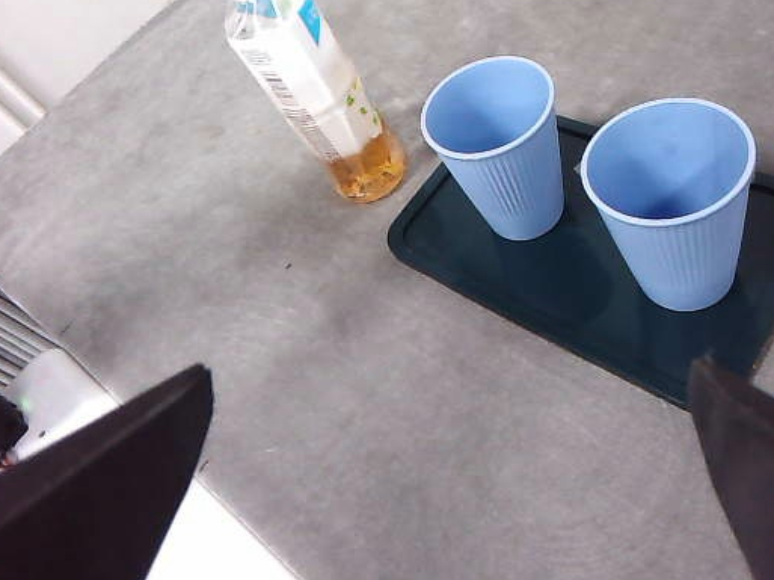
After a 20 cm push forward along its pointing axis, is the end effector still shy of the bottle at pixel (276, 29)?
yes

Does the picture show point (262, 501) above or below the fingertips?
below

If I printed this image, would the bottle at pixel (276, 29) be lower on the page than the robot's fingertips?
no

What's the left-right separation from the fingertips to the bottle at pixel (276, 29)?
left 10.9 cm

